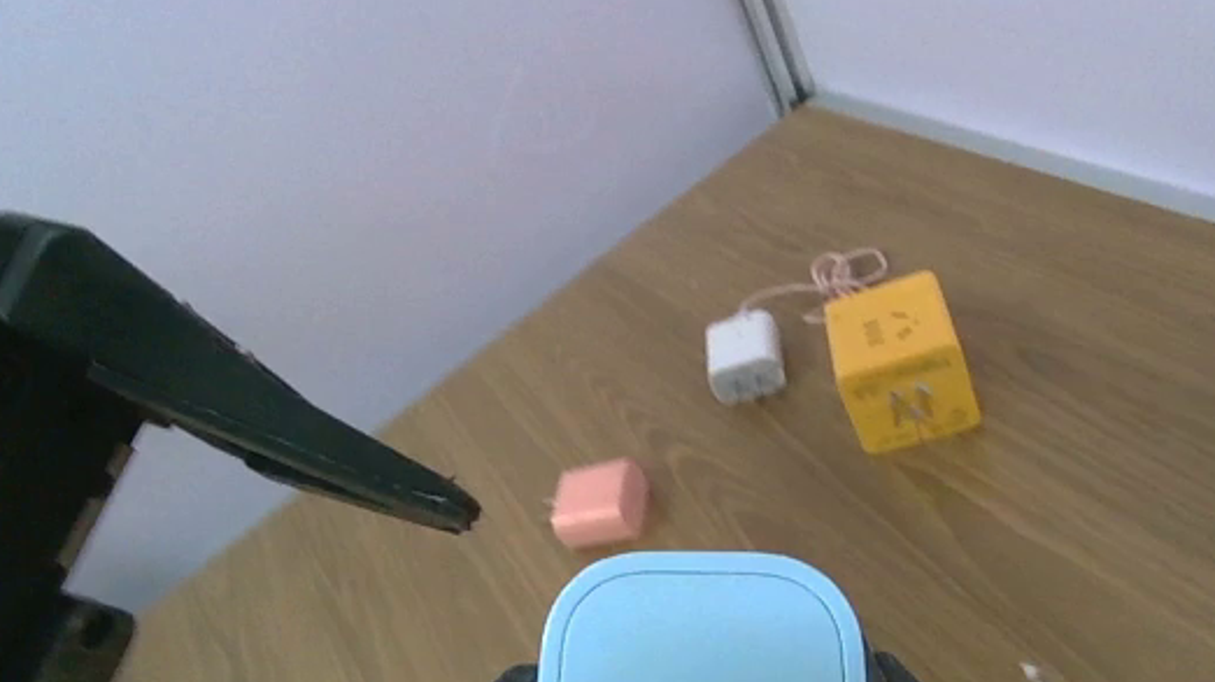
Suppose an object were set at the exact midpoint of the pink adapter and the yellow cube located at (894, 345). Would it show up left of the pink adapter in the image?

No.

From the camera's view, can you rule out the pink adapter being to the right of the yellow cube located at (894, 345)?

Yes.

